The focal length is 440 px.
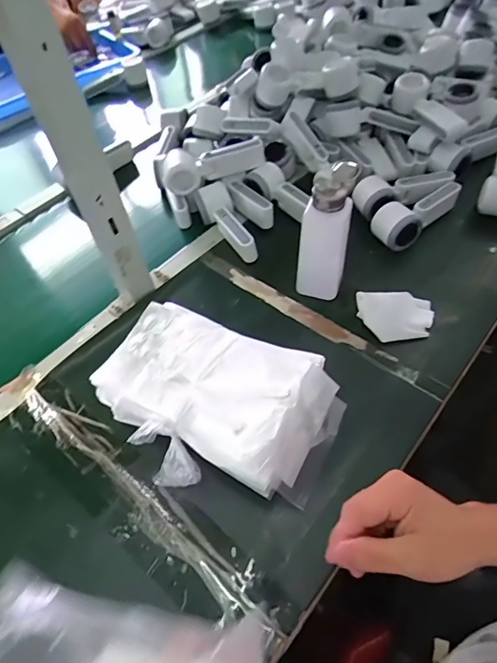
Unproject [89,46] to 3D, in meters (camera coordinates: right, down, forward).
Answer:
(-0.427, -0.764, 1.180)

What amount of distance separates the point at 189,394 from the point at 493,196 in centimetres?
57.2

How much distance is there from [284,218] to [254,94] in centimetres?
23.8

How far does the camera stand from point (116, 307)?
64.2 centimetres

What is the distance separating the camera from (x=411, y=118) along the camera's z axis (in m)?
0.753

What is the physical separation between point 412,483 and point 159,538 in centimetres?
25.8

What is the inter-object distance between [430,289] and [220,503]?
425mm

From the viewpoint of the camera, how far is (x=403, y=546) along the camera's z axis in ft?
1.053

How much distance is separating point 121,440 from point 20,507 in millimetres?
124

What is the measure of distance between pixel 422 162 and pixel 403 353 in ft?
1.270

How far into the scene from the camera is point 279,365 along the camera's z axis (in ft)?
1.633

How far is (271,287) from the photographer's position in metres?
0.647

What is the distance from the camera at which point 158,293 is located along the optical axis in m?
0.649

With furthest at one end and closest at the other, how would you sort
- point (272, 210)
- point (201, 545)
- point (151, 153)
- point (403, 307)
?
point (151, 153) → point (272, 210) → point (403, 307) → point (201, 545)

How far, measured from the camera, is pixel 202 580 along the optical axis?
0.427m

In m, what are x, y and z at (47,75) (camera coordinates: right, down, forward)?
(-0.181, -0.231, 0.396)

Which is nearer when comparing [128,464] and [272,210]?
[128,464]

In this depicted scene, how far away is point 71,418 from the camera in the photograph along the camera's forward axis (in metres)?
0.528

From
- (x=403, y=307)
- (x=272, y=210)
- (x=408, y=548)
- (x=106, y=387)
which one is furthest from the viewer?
(x=272, y=210)

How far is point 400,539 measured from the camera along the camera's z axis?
32.2cm

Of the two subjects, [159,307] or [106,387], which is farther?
[159,307]

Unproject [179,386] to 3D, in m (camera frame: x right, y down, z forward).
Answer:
(-0.075, 0.060, 0.479)
